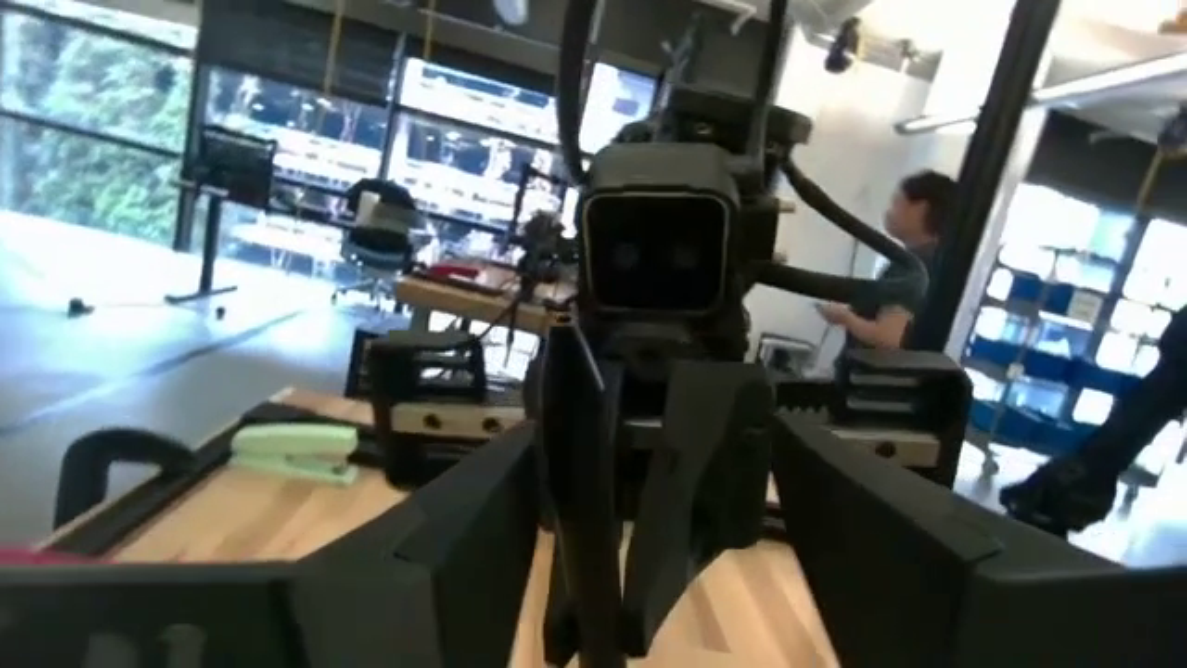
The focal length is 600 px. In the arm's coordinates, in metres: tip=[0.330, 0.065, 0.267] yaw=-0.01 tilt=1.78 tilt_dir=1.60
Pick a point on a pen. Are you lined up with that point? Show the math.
Pen: pixel (570, 485)
Where the gripper would land, going straight down: (619, 587)
Error right in the image ≈ -0.014 m
Error up in the image ≈ -0.010 m, ignoring height (the point only appears above the landing spot because of the viewpoint)
Image right, in the arm's axes = (cos(yaw), sin(yaw)) = (cos(-0.01), sin(-0.01)) = (1.000, -0.010)
Image up, in the arm's axes = (-sin(yaw), cos(yaw)) = (0.010, 1.000)
Move = error right × image right + error up × image up = -0.014 × (1.000, -0.010) + (-0.010) × (0.010, 1.000) = (-0.014, -0.010) m
Goal = tip + move = (0.330, 0.065) + (-0.014, -0.010) = (0.316, 0.055) m
Length of the move = √((-0.014)² + (-0.010)²) = 0.017 m
Lined up (within 0.02 m)? 0.017 < 0.02, so yes
